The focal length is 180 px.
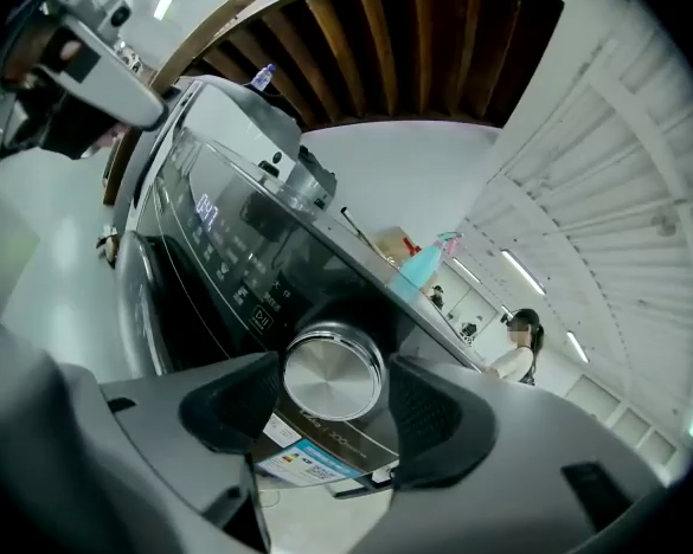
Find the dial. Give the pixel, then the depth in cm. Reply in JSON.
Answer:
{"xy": [332, 372], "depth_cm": 9.7}

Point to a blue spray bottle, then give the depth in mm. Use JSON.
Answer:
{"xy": [418, 266], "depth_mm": 503}

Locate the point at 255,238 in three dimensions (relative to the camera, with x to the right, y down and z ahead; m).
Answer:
(-0.068, -0.029, 0.123)

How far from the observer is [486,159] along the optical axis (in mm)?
1279

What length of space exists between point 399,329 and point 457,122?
2.114m

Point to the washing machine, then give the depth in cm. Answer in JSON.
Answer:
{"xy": [210, 250], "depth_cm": 13.4}

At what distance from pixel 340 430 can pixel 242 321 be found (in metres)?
0.114

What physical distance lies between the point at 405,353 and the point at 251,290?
0.378 ft

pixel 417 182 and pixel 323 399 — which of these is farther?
pixel 417 182

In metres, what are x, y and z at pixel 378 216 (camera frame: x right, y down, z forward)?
(0.295, -0.554, 1.575)

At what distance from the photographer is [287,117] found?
0.528 metres

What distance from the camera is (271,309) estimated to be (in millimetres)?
119

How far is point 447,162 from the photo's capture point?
4.462ft

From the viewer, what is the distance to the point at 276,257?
119 millimetres

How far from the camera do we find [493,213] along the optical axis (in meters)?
2.594

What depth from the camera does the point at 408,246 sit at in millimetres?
855

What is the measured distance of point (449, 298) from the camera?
20.619 feet

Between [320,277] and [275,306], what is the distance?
0.039m

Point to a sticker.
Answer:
(299,456)

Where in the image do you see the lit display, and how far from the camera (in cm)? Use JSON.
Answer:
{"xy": [205, 210], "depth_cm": 13.8}

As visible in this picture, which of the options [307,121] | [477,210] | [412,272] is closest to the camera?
[412,272]

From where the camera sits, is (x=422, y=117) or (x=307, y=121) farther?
(x=307, y=121)
